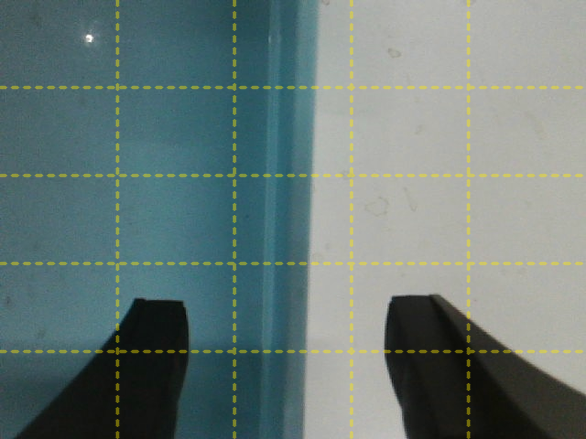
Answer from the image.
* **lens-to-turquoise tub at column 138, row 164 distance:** 18.9 cm
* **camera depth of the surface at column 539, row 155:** 21.2 cm
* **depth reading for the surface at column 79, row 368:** 19.2 cm
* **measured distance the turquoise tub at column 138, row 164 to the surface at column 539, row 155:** 18.0 cm
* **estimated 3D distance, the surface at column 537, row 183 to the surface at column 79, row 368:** 21.9 cm
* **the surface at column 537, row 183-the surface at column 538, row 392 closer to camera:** the surface at column 538, row 392
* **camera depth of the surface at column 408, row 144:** 20.6 cm
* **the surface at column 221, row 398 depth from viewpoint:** 19.7 cm
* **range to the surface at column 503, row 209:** 21.2 cm
